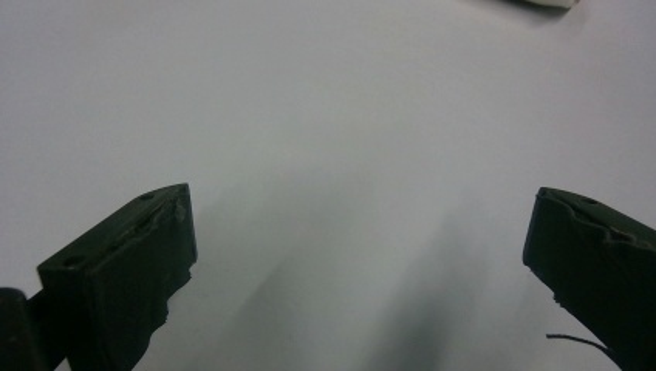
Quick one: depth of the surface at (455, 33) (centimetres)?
20.9 centimetres.

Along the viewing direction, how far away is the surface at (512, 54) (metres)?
0.200 metres.

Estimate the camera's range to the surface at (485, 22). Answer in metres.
0.218 metres.

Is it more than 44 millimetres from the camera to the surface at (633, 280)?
Yes.

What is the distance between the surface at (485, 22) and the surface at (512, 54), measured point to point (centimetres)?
3.5 centimetres.

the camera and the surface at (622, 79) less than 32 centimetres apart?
Yes.

